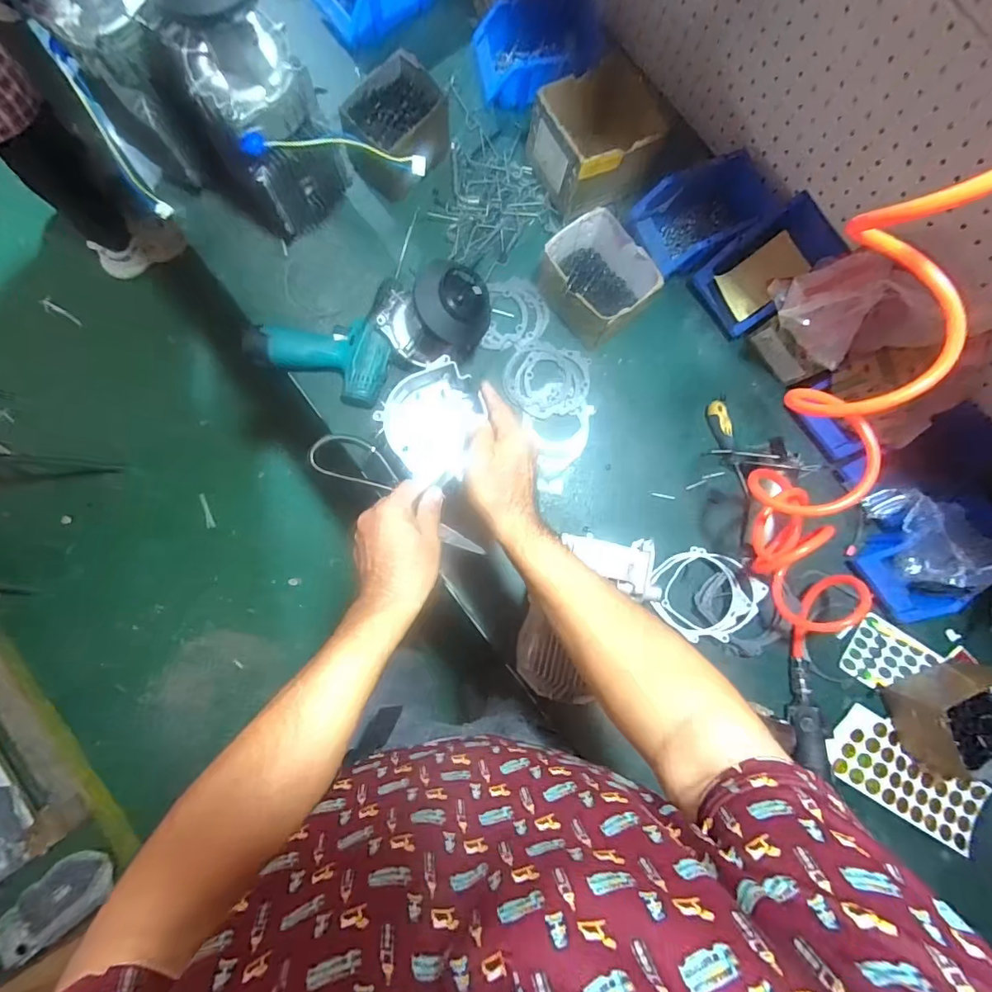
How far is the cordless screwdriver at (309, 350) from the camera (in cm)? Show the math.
Edge pixels: (244, 346), (392, 346)
True size across the view: about 21.5 cm
Apparent size = 392 - 244 = 148 px
Focal length: about 480 px
Distance = focal length * true size / apparent size = 480 * 21.5 / 148 = 69.7 cm
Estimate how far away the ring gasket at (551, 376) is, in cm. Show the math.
Edge pixels: (501, 380), (590, 380)
True size across the view: about 13.4 cm
Apparent size = 590 - 501 = 89 px
Distance = focal length * true size / apparent size = 480 * 13.4 / 89 = 72.3 cm
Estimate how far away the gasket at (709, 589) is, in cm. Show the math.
Edge pixels: (663, 560), (743, 629)
True size across the view: about 15.2 cm
Apparent size = sqrt((743 - 663)^2 + (629 - 560)^2) = 106 px
Distance = focal length * true size / apparent size = 480 * 15.2 / 106 = 68.8 cm
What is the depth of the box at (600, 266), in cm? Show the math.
Edge pixels: (558, 231), (631, 318)
True size across the view: about 16.6 cm
Apparent size = sqrt((631 - 558)^2 + (318 - 231)^2) = 114 px
Distance = focal length * true size / apparent size = 480 * 16.6 / 114 = 69.9 cm
